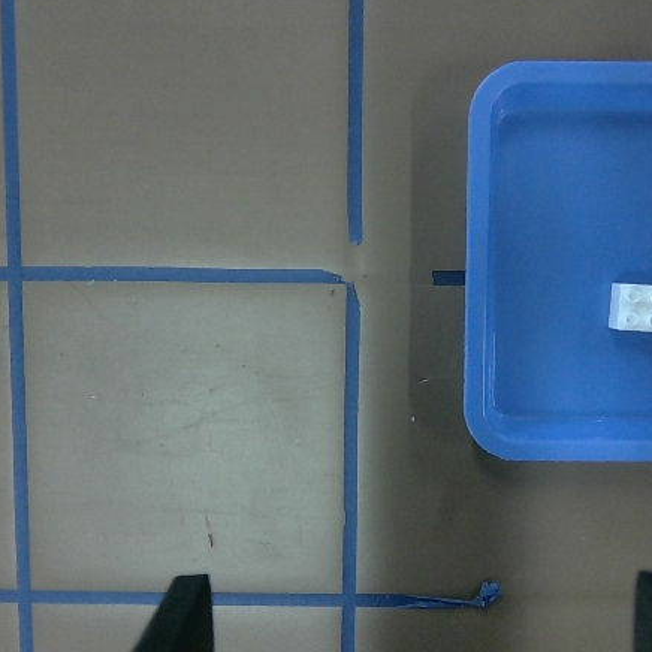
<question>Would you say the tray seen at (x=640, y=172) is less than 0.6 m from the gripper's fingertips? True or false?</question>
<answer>True</answer>
